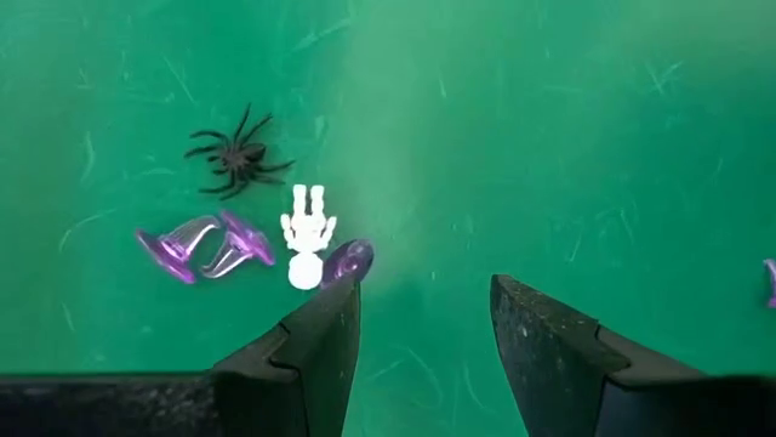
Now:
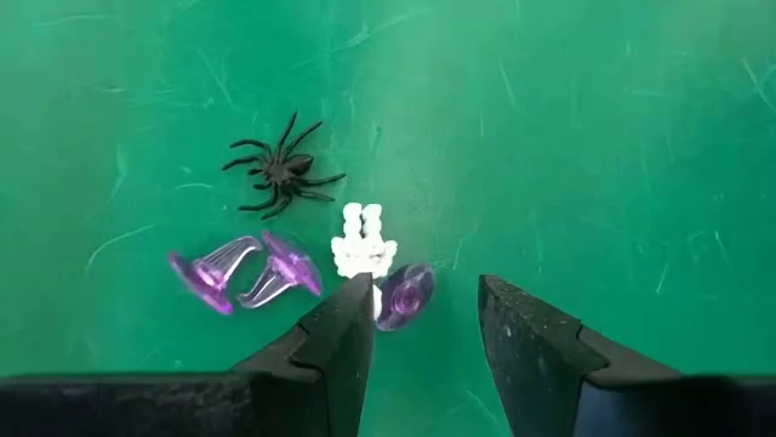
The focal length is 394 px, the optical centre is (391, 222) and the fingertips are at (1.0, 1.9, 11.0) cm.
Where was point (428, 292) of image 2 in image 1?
[368, 262]
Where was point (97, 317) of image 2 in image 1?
[72, 288]
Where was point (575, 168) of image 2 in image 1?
[499, 154]
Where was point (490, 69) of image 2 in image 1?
[425, 69]
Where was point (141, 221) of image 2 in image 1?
[110, 203]
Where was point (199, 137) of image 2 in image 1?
[162, 129]
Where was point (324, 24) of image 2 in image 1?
[275, 28]
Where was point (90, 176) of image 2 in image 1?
[61, 164]
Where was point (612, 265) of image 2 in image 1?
[532, 238]
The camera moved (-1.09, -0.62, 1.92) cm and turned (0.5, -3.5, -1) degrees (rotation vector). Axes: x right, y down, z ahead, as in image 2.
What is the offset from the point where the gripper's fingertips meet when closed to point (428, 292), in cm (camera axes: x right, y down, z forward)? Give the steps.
Same point in image 1: (368, 262)
Lens distortion: small
Without the rotation = (368, 262) rotated by (-0.5, 3.5, 1) degrees = (391, 265)
Disparity in x = 391 - 428 = -37 px
Pixels from centre = 391 - 391 = 0 px
Depth = (focal length × move right - pixels from centre × move ahead) / disparity = (394 × (-1.09) - 0 × 1.92) / (-37) = (-429.46 - 0) / (-37) = -429.46 / (-37) = 11.6 cm
Right of the camera = (x - centre x) × depth / focal length = (428 - 391) × 11.6 / 394 = 1.1 cm
Down from the camera = (y - centre y) × depth / focal length = (292 - 222) × 11.6 / 394 = 2.1 cm
From the fingertips = (right, down, depth) - fingertips = (1.1, 2.1, 11.6) - (1.0, 1.9, 11.0) = (0.1, 0.2, 0.6) cm
Is that point where the fingertips would close? maybe
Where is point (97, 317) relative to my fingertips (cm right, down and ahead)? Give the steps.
Same point in image 1: (72, 288)
Lens distortion: small
Without the rotation = (72, 288) rotated by (-0.5, 3.5, 1) degrees = (109, 283)
Disparity in y = 283 - 317 = -34 px
Pixels from centre = 283 - 222 = 61 px
Depth = (focal length × move down - pixels from centre × move ahead) / disparity = (394 × (-0.62) - 61 × 1.92) / (-34) = (-244.28 - 117.12) / (-34) = -361.4 / (-34) = 10.6 cm
Right of the camera = (x - centre x) × depth / focal length = (97 - 391) × 10.6 / 394 = -7.9 cm
Down from the camera = (y - centre y) × depth / focal length = (317 - 222) × 10.6 / 394 = 2.6 cm
From the fingertips = (right, down, depth) - fingertips = (-7.9, 2.6, 10.6) - (1.0, 1.9, 11.0) = (-8.9, 0.7, -0.4) cm
Is that point where the fingertips would close? no
